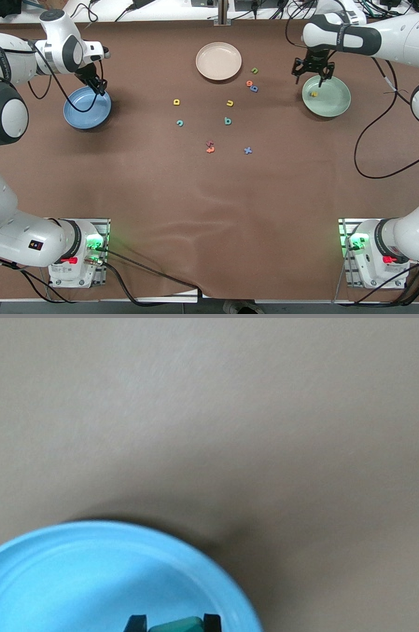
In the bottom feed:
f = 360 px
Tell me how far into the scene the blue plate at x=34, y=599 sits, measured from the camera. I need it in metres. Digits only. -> 0.210
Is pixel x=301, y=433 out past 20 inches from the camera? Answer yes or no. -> No
